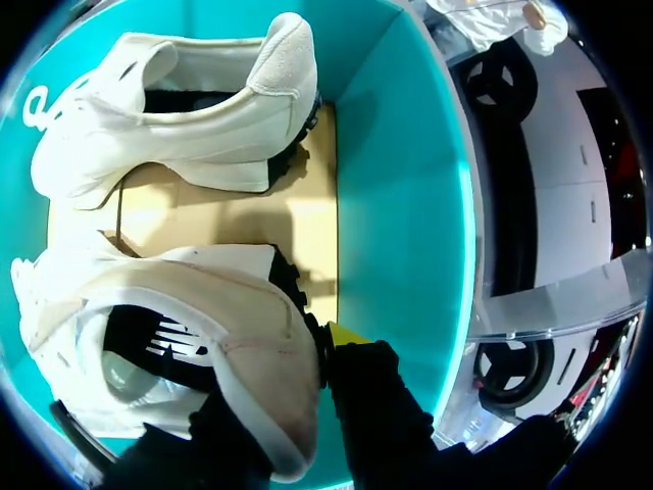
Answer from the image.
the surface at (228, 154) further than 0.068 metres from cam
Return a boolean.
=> true
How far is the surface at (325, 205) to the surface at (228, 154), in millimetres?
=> Straight line: 103 millimetres.
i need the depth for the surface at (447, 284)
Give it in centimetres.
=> I'd estimate 8.2 centimetres.
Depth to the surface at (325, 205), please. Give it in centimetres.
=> Close to 19.6 centimetres.
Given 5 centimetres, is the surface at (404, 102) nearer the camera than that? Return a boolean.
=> false
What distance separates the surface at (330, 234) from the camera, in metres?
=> About 0.197 metres from the camera.
